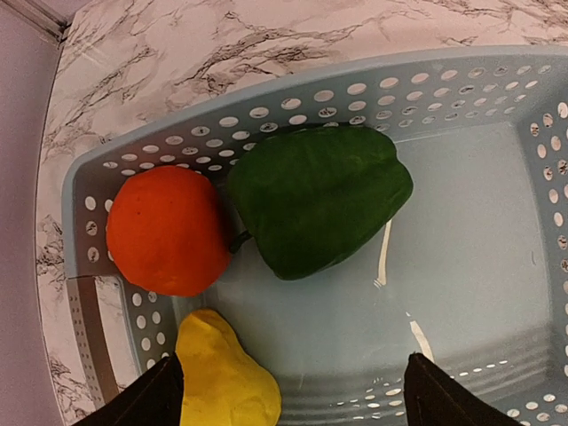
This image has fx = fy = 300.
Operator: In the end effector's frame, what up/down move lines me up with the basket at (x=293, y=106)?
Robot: 7.9 cm up
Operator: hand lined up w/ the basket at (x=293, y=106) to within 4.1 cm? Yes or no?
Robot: no
